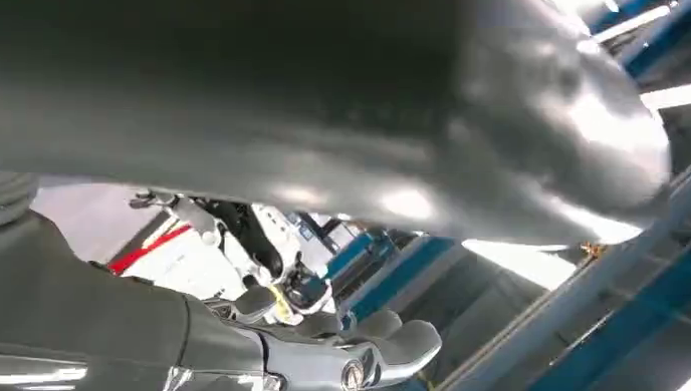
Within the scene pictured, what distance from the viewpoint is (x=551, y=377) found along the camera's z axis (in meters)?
2.162

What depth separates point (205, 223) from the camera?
1.898m

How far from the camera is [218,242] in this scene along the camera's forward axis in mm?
1902

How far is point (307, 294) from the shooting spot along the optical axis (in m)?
2.204

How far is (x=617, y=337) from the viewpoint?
2.180 meters

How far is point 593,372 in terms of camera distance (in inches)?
85.49

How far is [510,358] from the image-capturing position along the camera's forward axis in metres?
2.476

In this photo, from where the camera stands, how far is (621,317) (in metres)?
2.184

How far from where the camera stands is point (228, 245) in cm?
192.7
